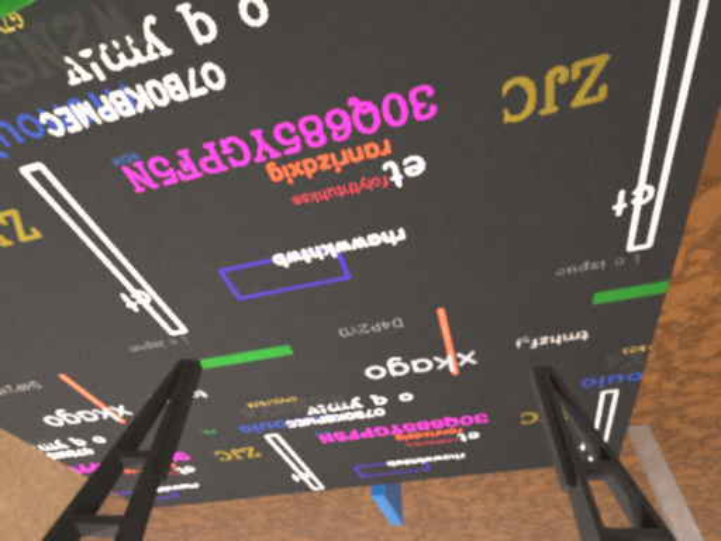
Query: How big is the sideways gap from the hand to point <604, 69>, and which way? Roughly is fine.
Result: right: 129 millimeters
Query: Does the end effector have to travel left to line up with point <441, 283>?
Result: no
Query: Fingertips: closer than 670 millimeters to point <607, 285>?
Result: yes
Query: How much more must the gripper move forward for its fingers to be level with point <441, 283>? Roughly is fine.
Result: 187 millimeters
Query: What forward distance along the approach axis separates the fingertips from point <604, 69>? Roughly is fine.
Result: 187 millimeters
